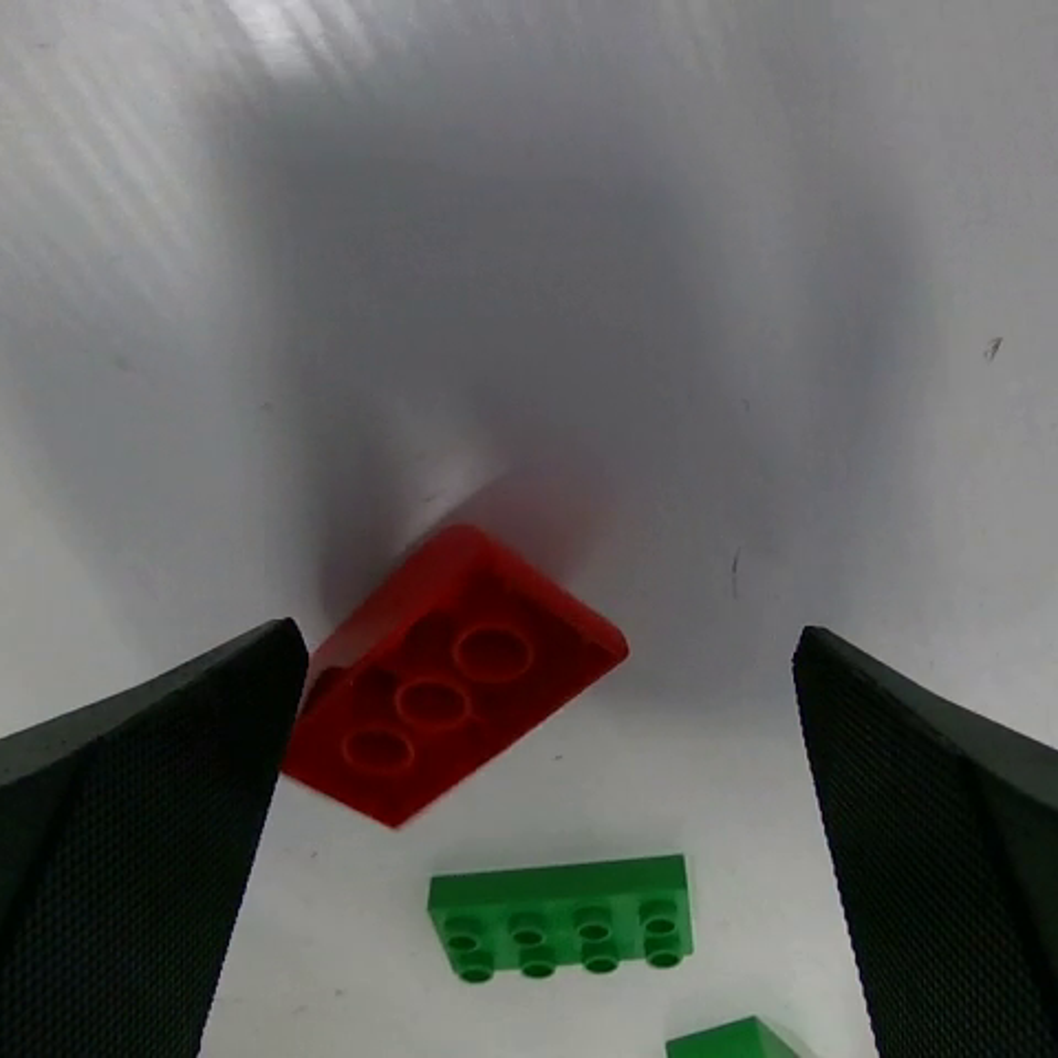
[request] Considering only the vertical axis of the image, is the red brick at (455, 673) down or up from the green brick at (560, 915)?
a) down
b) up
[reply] b
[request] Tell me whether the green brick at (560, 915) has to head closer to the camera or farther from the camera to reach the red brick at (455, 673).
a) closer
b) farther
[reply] a
